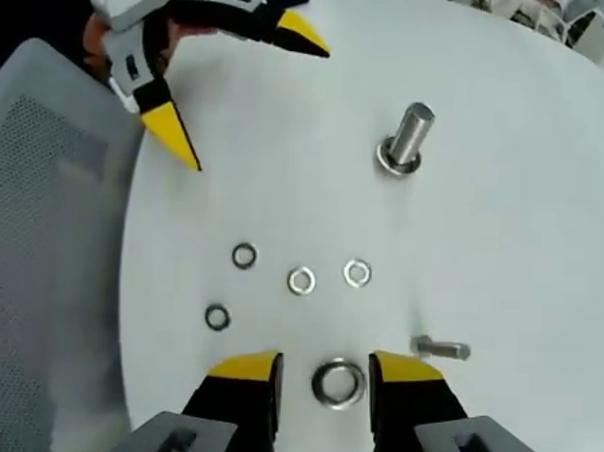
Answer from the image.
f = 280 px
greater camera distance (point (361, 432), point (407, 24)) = Point (407, 24).
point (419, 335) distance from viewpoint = 17.5 cm.
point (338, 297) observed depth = 18.6 cm.
